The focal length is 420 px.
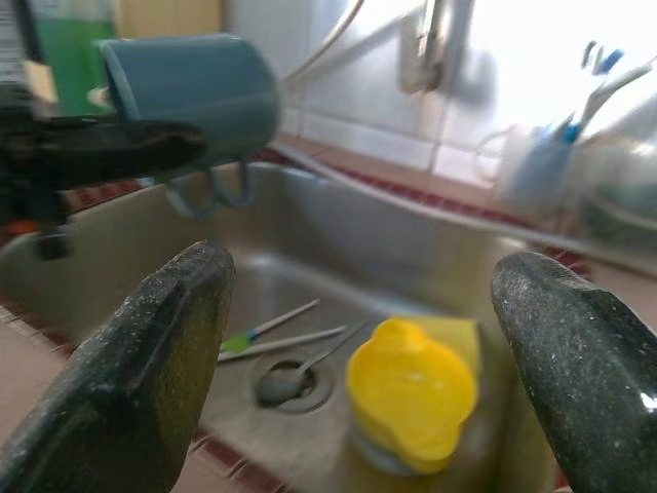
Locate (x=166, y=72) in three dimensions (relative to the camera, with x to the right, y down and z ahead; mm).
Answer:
(-89, -91, 223)

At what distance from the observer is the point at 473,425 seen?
36.5cm

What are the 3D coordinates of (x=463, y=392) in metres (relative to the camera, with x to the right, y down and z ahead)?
(0.111, 0.127, 0.341)

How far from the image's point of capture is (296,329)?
0.47 meters

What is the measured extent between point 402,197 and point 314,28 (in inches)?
9.65

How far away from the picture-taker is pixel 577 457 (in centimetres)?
7.0

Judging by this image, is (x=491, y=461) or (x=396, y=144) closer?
(x=491, y=461)

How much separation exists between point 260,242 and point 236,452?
0.38 m

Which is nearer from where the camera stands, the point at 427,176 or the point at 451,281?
the point at 451,281

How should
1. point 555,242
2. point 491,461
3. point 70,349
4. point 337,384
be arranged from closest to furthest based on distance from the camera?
point 70,349 → point 491,461 → point 555,242 → point 337,384

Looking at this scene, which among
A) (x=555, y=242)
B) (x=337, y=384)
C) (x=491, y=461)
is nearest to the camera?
(x=491, y=461)

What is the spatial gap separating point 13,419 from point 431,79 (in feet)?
1.43

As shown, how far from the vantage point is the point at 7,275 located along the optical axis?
0.30 meters

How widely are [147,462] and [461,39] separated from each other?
476 millimetres

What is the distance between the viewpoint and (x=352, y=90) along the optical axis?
1.686ft

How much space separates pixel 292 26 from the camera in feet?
1.70

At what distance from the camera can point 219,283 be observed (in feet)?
0.29

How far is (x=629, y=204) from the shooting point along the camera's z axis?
32.0cm

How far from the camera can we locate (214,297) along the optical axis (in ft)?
0.28

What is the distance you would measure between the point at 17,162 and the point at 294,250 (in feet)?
1.22

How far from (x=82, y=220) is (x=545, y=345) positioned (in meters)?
0.39

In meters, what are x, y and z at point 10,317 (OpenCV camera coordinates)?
(-0.180, 0.044, 0.232)

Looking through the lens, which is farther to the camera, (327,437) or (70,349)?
(327,437)
